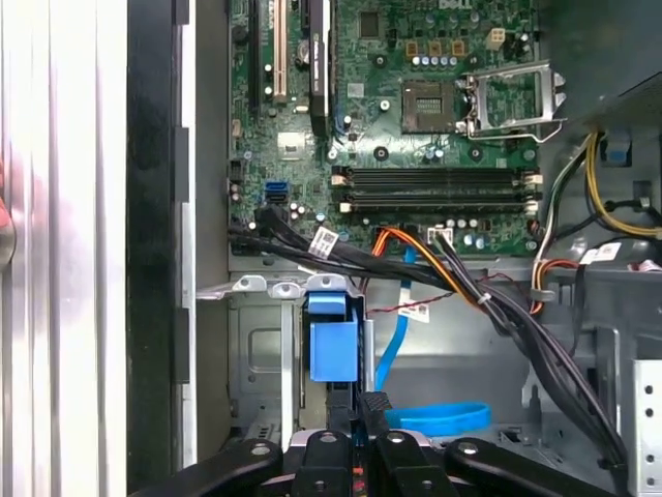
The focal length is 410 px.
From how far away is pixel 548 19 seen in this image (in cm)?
31.9

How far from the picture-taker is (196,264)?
6.90 inches

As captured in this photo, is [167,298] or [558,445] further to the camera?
[558,445]

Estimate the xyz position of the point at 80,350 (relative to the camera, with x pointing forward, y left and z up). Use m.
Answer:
(0.343, 0.209, -0.082)

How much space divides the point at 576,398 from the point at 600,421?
1.5 cm

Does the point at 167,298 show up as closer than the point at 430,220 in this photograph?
Yes

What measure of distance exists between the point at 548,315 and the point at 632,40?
17.8 centimetres

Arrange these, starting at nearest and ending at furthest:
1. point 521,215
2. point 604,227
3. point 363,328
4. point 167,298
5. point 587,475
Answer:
point 167,298, point 363,328, point 587,475, point 604,227, point 521,215

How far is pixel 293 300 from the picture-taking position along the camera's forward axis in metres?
0.186

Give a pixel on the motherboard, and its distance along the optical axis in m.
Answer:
[415,124], 0.325 m

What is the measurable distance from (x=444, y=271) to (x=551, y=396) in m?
0.094

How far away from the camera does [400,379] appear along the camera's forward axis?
340 millimetres

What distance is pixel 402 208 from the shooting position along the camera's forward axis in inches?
12.14

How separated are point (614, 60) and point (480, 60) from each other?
102mm

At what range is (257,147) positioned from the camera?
326 mm

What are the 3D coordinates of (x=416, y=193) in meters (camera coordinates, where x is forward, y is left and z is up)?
(0.314, -0.067, 0.046)

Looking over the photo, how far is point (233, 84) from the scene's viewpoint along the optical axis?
1.072 feet

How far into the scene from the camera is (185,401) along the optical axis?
0.172 m
